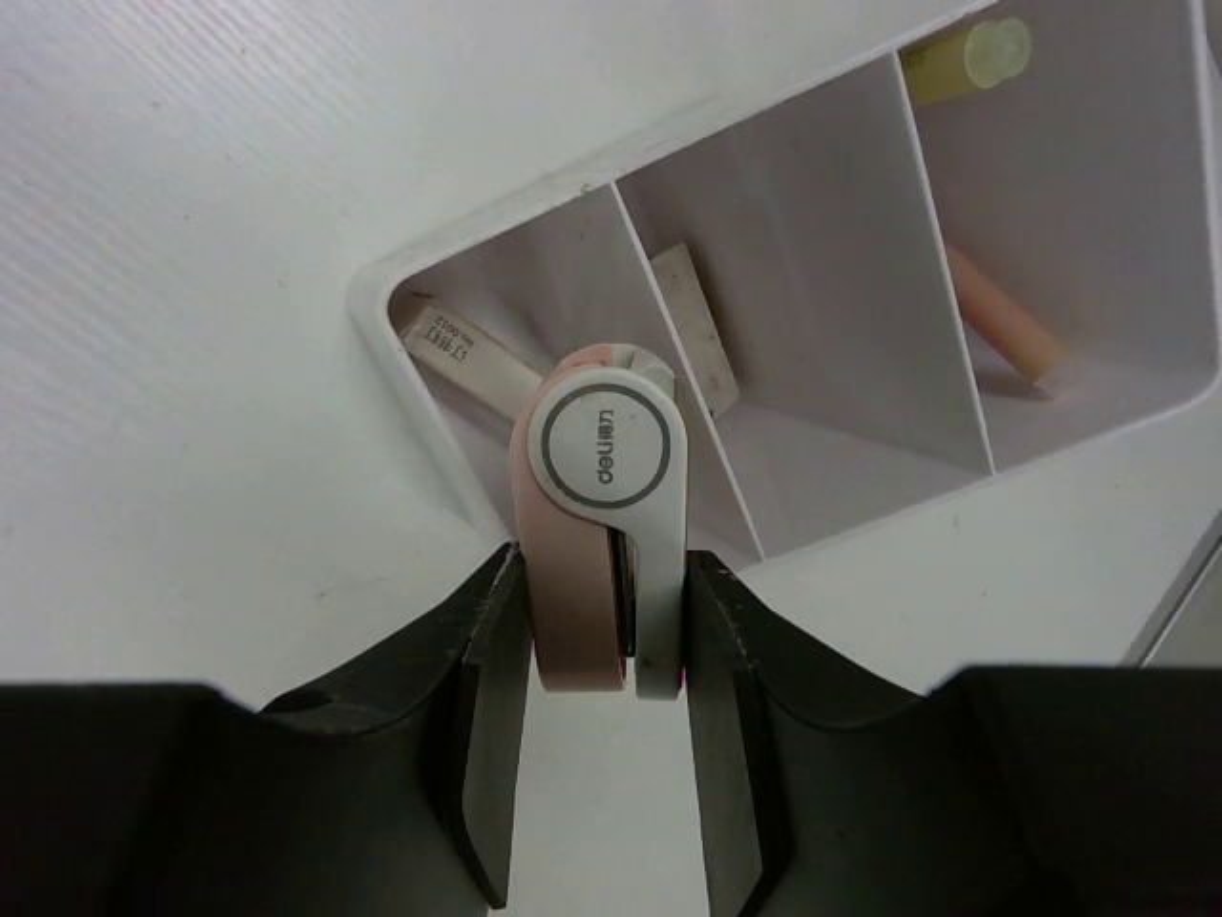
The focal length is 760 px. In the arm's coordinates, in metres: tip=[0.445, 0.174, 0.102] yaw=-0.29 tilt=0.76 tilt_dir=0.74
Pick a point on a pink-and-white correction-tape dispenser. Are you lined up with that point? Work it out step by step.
Pink-and-white correction-tape dispenser: at (602, 478)
Going straight down, the gripper lands at: (604, 560)
Offset right in the image ≈ -0.012 m
Offset up in the image ≈ 0.023 m
Image right, in the arm's axes = (cos(yaw), sin(yaw)) = (cos(-0.29), sin(-0.29)) = (0.958, -0.286)
Image up, in the arm's axes = (-sin(yaw), cos(yaw)) = (0.286, 0.958)
Move = offset right · image right + offset up · image up = -0.012 · (0.958, -0.286) + 0.023 · (0.286, 0.958) = (-0.005, 0.025) m
New position = tip + move = (0.445, 0.174) + (-0.005, 0.025) = (0.440, 0.199) m
Length of the move = √((-0.005)² + 0.025²) = 0.025 m
Lined up (within 0.02 m)? 0.025 ≥ 0.02, so no
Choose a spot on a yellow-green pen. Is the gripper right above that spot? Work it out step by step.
Yellow-green pen: at (965, 58)
Going straight down, the gripper lands at: (604, 560)
Offset right in the image ≈ 0.065 m
Offset up in the image ≈ 0.093 m
Image right, in the arm's axes = (cos(yaw), sin(yaw)) = (cos(-0.29), sin(-0.29)) = (0.958, -0.286)
Image up, in the arm's axes = (-sin(yaw), cos(yaw)) = (0.286, 0.958)
Move = offset right · image right + offset up · image up = 0.065 · (0.958, -0.286) + 0.093 · (0.286, 0.958) = (0.089, 0.071) m
New position = tip + move = (0.445, 0.174) + (0.089, 0.071) = (0.534, 0.245) m
Length of the move = √(0.089² + 0.071²) = 0.114 m
Lined up (within 0.02 m)? 0.114 ≥ 0.02, so no
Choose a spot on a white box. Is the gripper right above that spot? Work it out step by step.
White box: at (802, 230)
Going straight down, the gripper lands at: (604, 560)
Offset right in the image ≈ 0.062 m
Offset up in the image ≈ 0.065 m
Image right, in the arm's axes = (cos(yaw), sin(yaw)) = (cos(-0.29), sin(-0.29)) = (0.958, -0.286)
Image up, in the arm's axes = (-sin(yaw), cos(yaw)) = (0.286, 0.958)
Move = offset right · image right + offset up · image up = 0.062 · (0.958, -0.286) + 0.065 · (0.286, 0.958) = (0.078, 0.045) m
New position = tip + move = (0.445, 0.174) + (0.078, 0.045) = (0.523, 0.219) m
Length of the move = √(0.078² + 0.045²) = 0.090 m
Lined up (within 0.02 m)? 0.090 ≥ 0.02, so no
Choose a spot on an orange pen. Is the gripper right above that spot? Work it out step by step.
Orange pen: at (1003, 316)
Going straight down, the gripper lands at: (604, 560)
Offset right in the image ≈ 0.111 m
Offset up in the image ≈ 0.045 m
Image right, in the arm's axes = (cos(yaw), sin(yaw)) = (cos(-0.29), sin(-0.29)) = (0.958, -0.286)
Image up, in the arm's axes = (-sin(yaw), cos(yaw)) = (0.286, 0.958)
Move = offset right · image right + offset up · image up = 0.111 · (0.958, -0.286) + 0.045 · (0.286, 0.958) = (0.119, 0.011) m
New position = tip + move = (0.445, 0.174) + (0.119, 0.011) = (0.564, 0.185) m
Length of the move = √(0.119² + 0.011²) = 0.120 m
Lined up (within 0.02 m)? 0.120 ≥ 0.02, so no
